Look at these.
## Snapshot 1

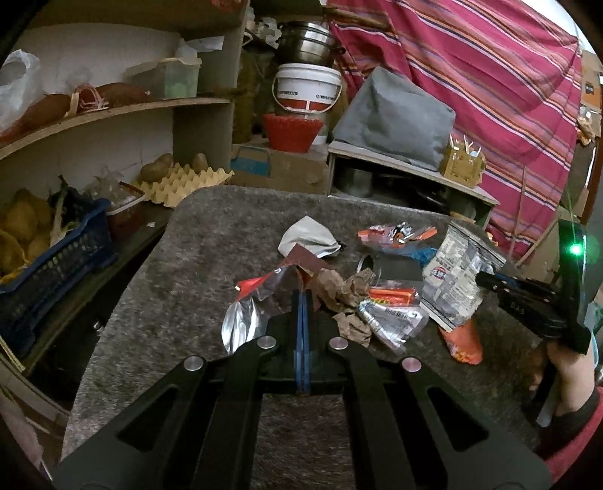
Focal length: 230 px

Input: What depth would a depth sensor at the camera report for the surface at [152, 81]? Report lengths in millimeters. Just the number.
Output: 392
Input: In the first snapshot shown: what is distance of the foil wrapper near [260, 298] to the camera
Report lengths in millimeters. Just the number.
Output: 143
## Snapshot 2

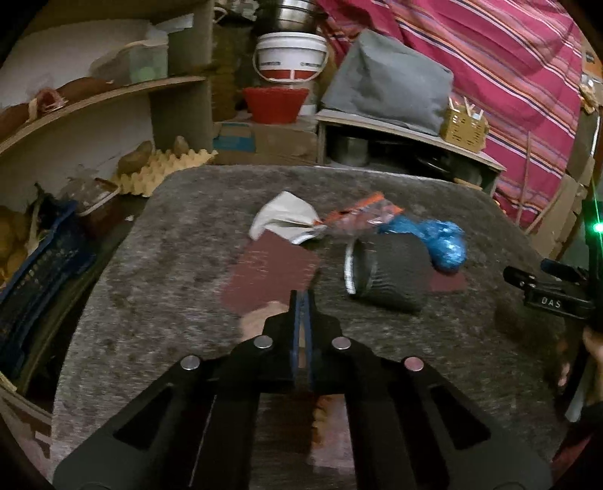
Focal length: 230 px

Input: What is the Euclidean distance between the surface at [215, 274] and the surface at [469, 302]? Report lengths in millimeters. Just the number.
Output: 278
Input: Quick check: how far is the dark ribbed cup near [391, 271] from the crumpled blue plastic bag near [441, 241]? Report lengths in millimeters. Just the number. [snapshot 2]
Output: 84
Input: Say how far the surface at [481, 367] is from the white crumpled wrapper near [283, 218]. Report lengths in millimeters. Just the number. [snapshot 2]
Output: 269
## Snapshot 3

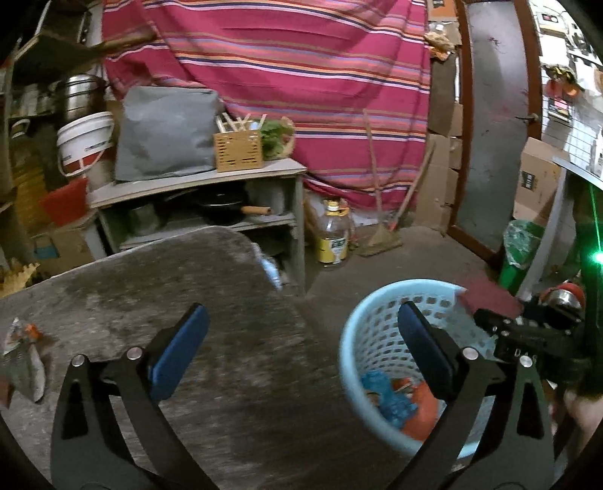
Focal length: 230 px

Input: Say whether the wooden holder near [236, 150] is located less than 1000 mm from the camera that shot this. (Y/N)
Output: Y
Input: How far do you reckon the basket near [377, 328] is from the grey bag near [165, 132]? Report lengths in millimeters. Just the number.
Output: 812
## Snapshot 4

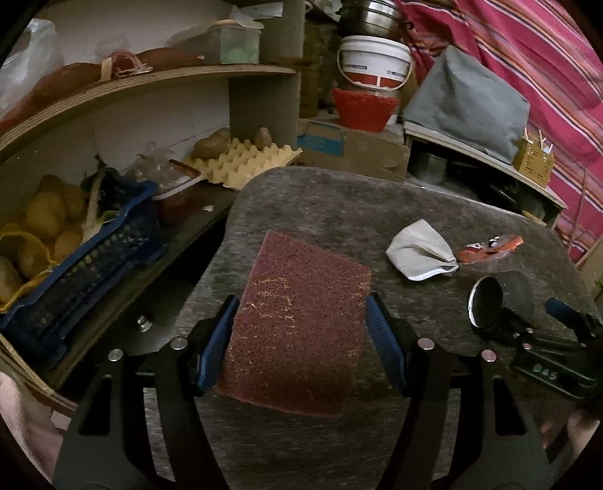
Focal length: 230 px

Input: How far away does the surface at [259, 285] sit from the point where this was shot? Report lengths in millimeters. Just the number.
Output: 106
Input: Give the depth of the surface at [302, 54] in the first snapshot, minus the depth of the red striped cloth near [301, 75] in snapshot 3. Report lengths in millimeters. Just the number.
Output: -152
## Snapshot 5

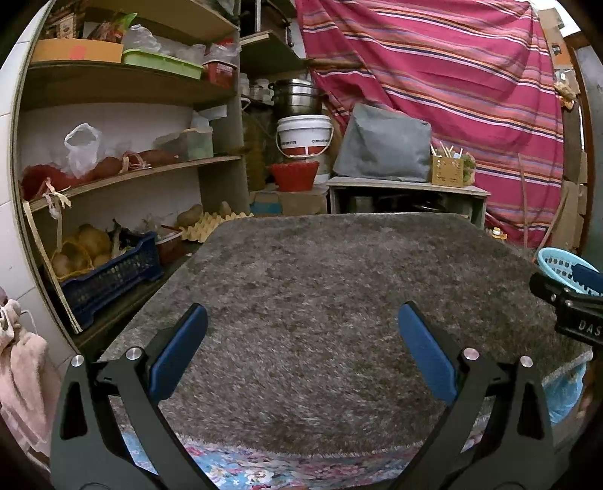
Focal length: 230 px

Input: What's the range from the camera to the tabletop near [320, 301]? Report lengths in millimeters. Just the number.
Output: 304
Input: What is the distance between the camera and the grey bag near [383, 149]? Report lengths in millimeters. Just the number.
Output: 964
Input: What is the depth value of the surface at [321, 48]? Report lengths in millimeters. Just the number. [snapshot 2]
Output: 706
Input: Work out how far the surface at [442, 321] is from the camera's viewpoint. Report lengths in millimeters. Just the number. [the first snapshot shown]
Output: 234
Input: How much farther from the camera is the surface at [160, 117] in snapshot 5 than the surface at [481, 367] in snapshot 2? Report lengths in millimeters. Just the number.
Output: 569
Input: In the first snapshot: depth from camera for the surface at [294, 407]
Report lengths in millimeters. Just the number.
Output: 154
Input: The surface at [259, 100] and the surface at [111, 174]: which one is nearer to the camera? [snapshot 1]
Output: surface at [111, 174]
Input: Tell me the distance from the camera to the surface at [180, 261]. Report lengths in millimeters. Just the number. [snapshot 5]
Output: 662
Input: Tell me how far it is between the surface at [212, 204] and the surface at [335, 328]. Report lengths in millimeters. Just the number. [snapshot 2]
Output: 280
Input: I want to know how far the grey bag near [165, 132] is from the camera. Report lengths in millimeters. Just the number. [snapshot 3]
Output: 623
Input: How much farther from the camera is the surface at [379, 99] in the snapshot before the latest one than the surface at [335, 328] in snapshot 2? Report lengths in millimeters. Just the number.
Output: 505
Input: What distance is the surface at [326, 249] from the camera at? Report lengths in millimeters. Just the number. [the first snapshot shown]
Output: 312
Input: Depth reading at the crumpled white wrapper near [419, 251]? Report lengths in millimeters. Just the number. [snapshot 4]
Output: 236
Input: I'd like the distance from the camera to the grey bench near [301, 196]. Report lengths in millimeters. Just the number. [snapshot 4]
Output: 336
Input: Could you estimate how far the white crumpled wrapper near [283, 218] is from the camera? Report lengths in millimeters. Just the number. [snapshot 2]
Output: 268
